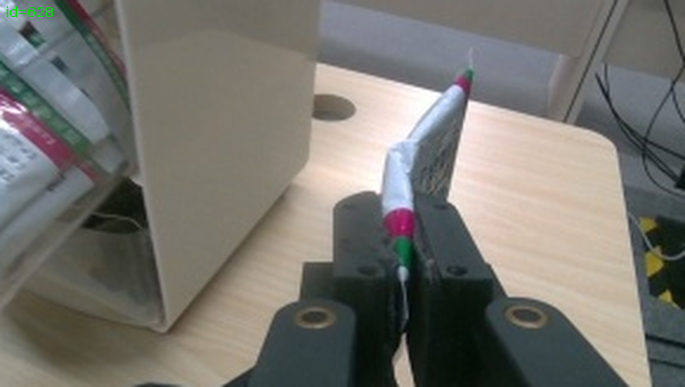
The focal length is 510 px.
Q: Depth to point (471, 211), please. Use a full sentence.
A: The distance between the lens and point (471, 211) is 357 mm.
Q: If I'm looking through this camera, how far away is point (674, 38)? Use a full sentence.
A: Seen from the camera, point (674, 38) lies at a depth of 1389 mm.
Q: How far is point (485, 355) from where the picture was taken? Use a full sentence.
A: Point (485, 355) sits 71 mm from the camera.
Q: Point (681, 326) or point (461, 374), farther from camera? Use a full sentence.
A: Of the pair point (681, 326) and point (461, 374), the one farther out is point (681, 326).
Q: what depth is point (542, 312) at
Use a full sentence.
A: Seen from the camera, point (542, 312) lies at a depth of 72 mm.
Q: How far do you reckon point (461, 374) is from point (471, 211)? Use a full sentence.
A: The estimated distance from point (471, 211) to point (461, 374) is 288 mm.
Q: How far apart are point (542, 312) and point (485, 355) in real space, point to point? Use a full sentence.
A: The vector from point (542, 312) to point (485, 355) has a length of 10 mm.
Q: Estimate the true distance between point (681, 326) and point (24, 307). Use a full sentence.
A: The Euclidean distance from point (681, 326) to point (24, 307) measures 1348 mm.
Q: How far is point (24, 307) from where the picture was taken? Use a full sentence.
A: Along the camera's viewing axis, point (24, 307) is 256 mm out.
